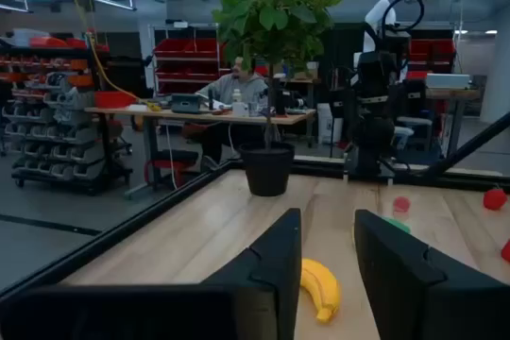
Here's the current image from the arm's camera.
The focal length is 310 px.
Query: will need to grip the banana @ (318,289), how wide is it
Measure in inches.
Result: about 1.4 in
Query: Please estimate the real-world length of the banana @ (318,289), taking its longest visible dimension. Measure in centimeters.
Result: about 7.7 cm
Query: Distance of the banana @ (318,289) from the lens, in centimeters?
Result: about 33.8 cm
